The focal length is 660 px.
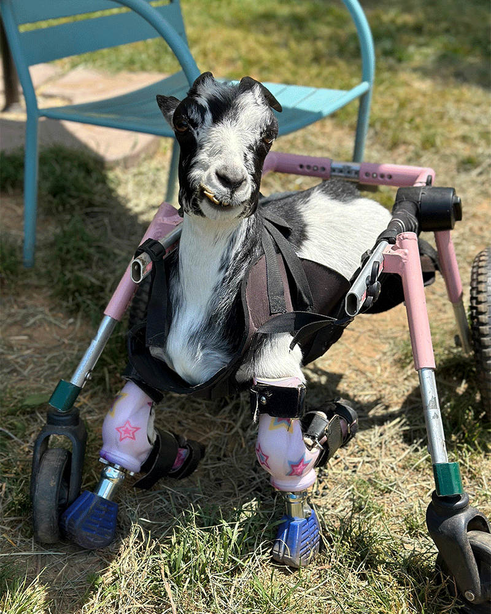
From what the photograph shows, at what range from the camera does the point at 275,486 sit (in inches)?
73.4

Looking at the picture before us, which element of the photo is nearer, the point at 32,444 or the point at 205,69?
the point at 32,444

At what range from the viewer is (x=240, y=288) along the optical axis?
1.73 meters

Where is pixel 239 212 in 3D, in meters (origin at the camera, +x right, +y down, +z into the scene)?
(-0.02, -0.23, 1.58)

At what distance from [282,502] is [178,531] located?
0.35 m

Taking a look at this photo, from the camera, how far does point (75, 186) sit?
363 cm

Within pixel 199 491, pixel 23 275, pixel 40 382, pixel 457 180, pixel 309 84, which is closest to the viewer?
pixel 199 491

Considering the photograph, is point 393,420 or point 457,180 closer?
point 393,420

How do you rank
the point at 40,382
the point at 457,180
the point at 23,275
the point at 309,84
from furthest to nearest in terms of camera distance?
the point at 309,84 → the point at 457,180 → the point at 23,275 → the point at 40,382

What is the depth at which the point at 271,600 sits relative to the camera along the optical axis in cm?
174

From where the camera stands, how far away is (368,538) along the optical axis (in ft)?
6.30

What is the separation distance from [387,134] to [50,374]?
300cm

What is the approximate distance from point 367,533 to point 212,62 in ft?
14.8

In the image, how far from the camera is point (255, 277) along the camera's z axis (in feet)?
5.70

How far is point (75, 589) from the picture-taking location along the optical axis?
1790 mm

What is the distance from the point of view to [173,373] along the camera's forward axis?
6.12 feet

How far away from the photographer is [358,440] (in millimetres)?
2404

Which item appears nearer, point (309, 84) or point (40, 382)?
point (40, 382)

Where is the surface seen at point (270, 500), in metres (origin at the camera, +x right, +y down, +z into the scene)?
(0.08, 0.63, 2.12)

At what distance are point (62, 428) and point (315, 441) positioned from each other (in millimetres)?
724

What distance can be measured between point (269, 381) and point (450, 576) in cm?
71

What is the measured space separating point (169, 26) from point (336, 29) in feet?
14.2

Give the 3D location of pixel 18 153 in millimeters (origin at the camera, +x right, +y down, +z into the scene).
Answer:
(-1318, -890, 3814)
